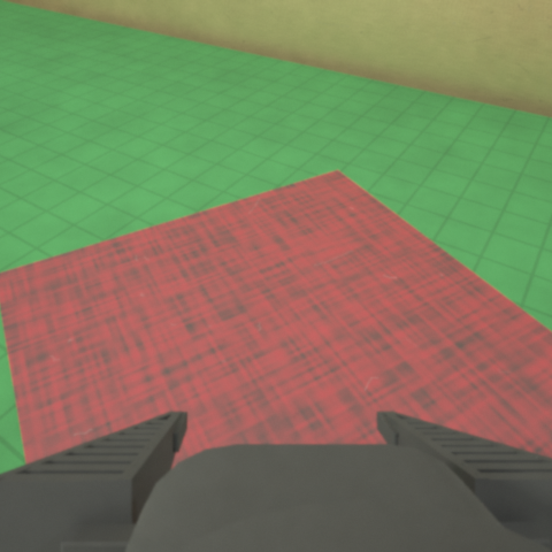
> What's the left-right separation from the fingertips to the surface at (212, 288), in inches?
1.4 in to the left
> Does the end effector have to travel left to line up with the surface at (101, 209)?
Yes
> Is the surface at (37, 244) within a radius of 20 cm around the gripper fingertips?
No
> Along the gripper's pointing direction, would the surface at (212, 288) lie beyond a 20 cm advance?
No
